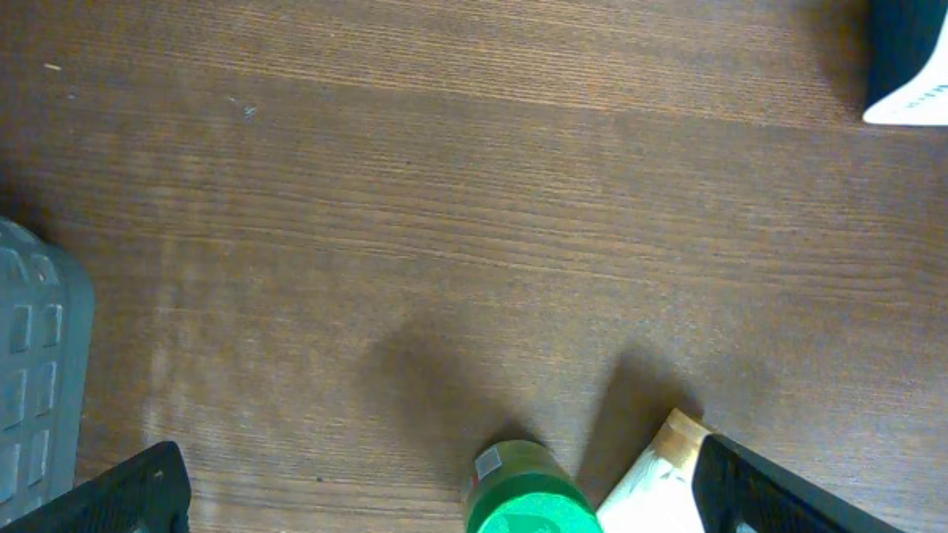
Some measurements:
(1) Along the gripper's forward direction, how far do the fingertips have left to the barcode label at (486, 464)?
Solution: Something like 145 mm.
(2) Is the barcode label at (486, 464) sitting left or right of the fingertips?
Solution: Going by the photo, right.
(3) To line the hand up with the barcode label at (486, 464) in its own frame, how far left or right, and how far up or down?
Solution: Move the gripper 25 mm right and 145 mm down.
